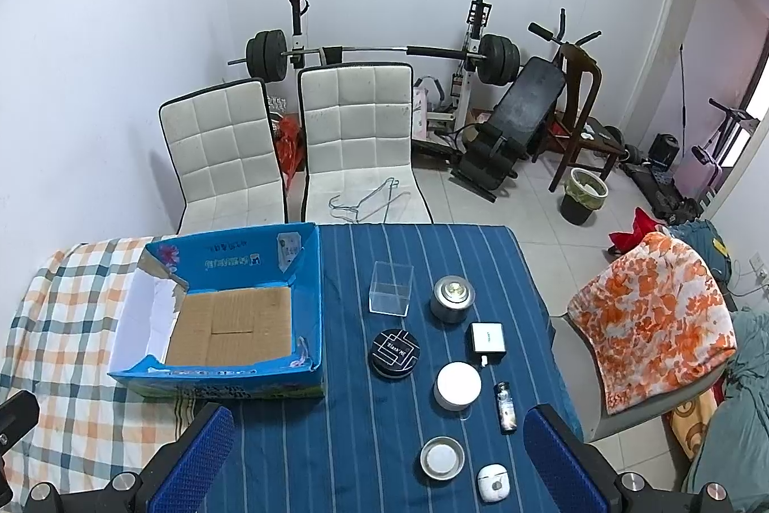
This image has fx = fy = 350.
The white earbud case seen at (493,482) and the open blue cardboard box seen at (308,285) differ in depth, and the closer of them is the white earbud case.
Of the two, the orange floral cloth seen at (657,313) and the white jar seen at (458,386), the one nearest the camera is the white jar.
Of the shallow metal lid seen at (442,458) and the white charger seen at (488,344), the one in front from the camera's view is the shallow metal lid.
To grasp the black round tin seen at (394,353), the gripper must open about 7.9 cm.
